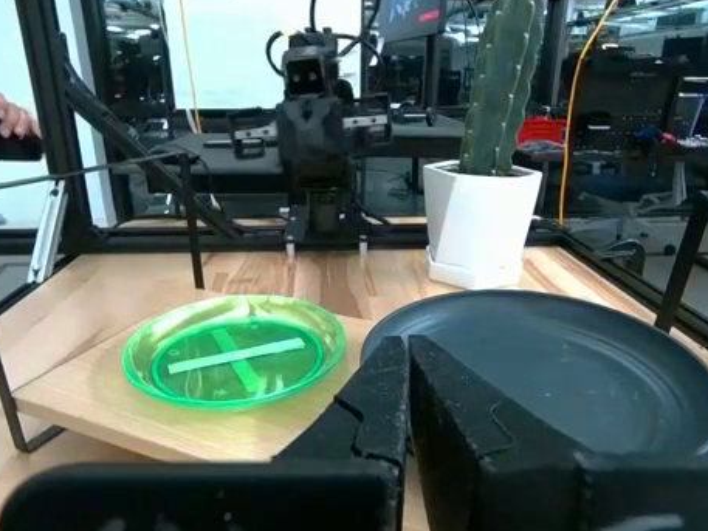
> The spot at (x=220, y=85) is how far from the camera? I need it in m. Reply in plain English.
The depth of the spot at (x=220, y=85) is 3.416 m.
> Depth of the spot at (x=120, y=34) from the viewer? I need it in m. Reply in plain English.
Seen from the camera, the spot at (x=120, y=34) lies at a depth of 3.381 m.
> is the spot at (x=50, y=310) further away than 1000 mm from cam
No.
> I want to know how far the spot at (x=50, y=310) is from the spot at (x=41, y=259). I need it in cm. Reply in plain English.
Measured point to point, the spot at (x=50, y=310) and the spot at (x=41, y=259) are 12.9 cm apart.
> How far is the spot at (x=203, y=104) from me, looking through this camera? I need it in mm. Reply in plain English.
The depth of the spot at (x=203, y=104) is 3452 mm.
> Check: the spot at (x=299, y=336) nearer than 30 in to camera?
Yes.
